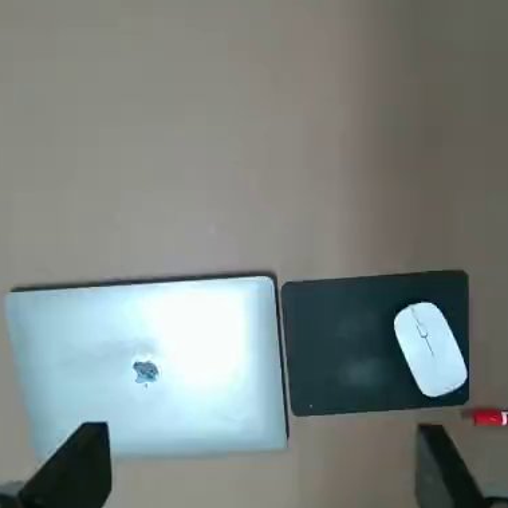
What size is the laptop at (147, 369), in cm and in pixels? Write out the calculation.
Real size ≈ 30.5 cm
Edge pixels: (19, 377), (280, 362)
Size in the image = √((280 − 19)² + (377 − 362)²) = 261 px
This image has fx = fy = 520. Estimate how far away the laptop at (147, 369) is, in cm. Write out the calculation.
Distance from the camera = focal length × real size ÷ size in the image = 520 × 30.5 ÷ 261 = 60.8 cm
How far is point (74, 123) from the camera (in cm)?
54.9
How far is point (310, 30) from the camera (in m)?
0.527
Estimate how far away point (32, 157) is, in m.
0.557
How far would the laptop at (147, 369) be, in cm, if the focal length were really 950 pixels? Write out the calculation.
Distance from the camera = focal length × real size ÷ size in the image = 950 × 30.5 ÷ 261 = 111.0 cm
